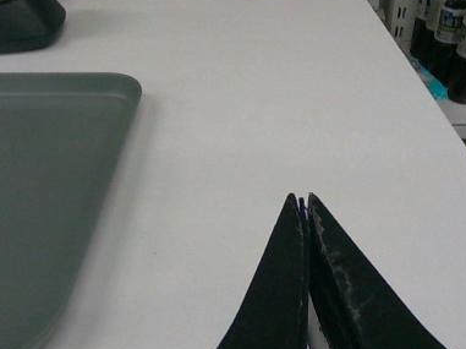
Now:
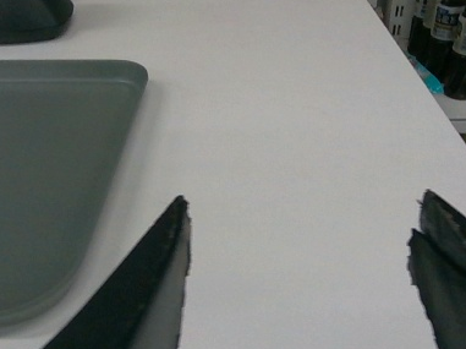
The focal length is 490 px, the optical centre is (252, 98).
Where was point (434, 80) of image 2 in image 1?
[438, 84]
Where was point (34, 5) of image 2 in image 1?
[24, 13]
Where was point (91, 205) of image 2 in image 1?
[78, 236]
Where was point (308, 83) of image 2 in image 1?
[311, 97]
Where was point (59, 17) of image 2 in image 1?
[50, 26]
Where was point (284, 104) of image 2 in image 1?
[285, 120]
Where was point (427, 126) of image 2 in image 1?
[437, 145]
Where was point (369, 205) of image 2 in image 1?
[378, 235]
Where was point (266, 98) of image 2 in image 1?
[266, 113]
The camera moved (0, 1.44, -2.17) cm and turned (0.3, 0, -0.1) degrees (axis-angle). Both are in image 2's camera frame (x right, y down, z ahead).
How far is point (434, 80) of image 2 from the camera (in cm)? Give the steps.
Match in image 1: (438, 84)
Lens distortion: small
With the camera's turn undone = (438, 84) rotated by (-0.3, 0, 0.1) degrees = (438, 87)
Shift in y = 87 - 80 = 7 px, too small to triangulate
Depth by eye ≈ 90.7 cm
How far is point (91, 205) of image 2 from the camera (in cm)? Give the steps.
Match in image 1: (78, 236)
Lens distortion: small
With the camera's turn undone = (78, 236) rotated by (-0.3, 0, 0.1) degrees = (77, 238)
Shift in y = 238 - 205 = 33 px
Pixels from centre = 238 - 98 = 140 px
Depth = (focal length × move down - pixels from centre × move ahead) / shift = (490 × 1.44 - 140 × (-2.17)) / 33 = (705.6 - (-303.8)) / 33 = 1009.4 / 33 = 30.6 cm
